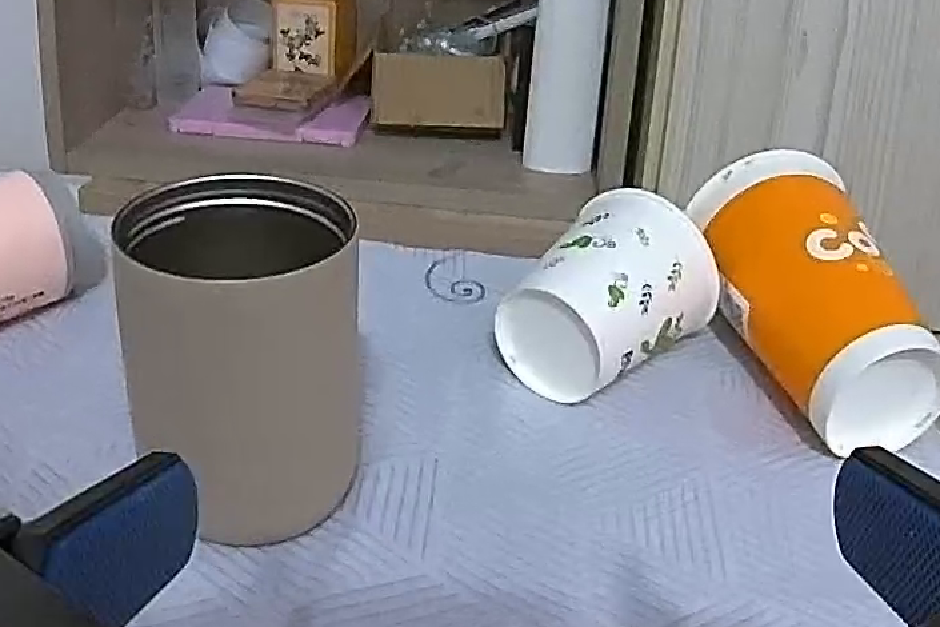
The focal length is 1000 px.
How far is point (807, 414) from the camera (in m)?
0.38
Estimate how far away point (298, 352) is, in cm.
27.7
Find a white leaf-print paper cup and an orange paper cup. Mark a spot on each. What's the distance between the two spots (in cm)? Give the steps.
White leaf-print paper cup: pixel (612, 292), depth: about 38.4 cm
Orange paper cup: pixel (832, 306), depth: about 37.9 cm
Offset across the image: about 8.8 cm
Depth offset = 38.4 - 37.9 = 0.5 cm
Distance = sqrt(offset across the image^2 + depth offset^2) = sqrt(8.8^2 + 0.5^2) = 8.8 cm
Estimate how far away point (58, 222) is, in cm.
39.9
